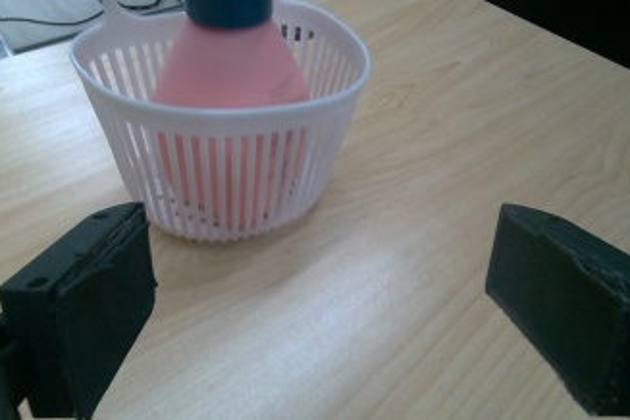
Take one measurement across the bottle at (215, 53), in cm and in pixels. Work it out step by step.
True size ≈ 5.7 cm
Edges: (168, 53), (291, 53)
Size in pixels = 291 - 168 = 123 px
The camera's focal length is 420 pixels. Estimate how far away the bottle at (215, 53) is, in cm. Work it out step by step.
Depth = focal length * true size / size in pixels = 420 * 5.7 / 123 = 19.5 cm
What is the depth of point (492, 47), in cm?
42.9
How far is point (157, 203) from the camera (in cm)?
21.6
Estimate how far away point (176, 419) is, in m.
0.184
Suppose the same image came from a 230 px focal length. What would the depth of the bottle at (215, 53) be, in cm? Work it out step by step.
Depth = focal length * true size / size in pixels = 230 * 5.7 / 123 = 10.7 cm
